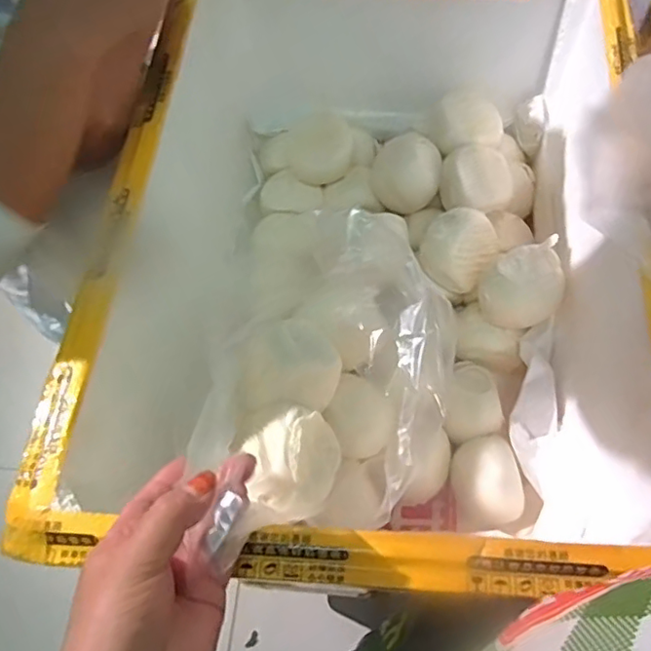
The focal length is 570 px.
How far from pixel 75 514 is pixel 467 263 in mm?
423

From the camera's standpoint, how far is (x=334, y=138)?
2.249 feet

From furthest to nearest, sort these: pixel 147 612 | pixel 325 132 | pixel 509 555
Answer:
pixel 325 132, pixel 509 555, pixel 147 612

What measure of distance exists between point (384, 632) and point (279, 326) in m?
0.270

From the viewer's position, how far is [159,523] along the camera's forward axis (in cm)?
27.5

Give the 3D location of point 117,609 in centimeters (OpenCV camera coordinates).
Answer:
(-8.9, 12.3, 25.6)

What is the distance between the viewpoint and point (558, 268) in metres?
0.564

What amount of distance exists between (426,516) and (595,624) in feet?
1.262

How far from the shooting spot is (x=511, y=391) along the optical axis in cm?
62.5

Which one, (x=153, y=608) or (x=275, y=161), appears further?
(x=275, y=161)

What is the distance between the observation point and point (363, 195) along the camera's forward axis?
713 millimetres

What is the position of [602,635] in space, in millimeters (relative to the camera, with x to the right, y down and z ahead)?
(113, 126, 223)

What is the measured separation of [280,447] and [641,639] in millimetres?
266

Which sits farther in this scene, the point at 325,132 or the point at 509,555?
the point at 325,132

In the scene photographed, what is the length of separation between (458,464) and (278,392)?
0.220 metres

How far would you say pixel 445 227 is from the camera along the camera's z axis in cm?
58.9

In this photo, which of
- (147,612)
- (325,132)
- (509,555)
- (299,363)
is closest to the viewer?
(147,612)

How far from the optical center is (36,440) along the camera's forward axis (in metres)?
0.397

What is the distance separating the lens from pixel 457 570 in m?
0.334

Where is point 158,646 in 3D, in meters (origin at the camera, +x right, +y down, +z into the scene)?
(-0.073, 0.143, 0.262)

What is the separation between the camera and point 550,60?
64.4cm

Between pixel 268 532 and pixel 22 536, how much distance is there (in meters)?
0.151

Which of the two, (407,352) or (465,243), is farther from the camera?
(465,243)
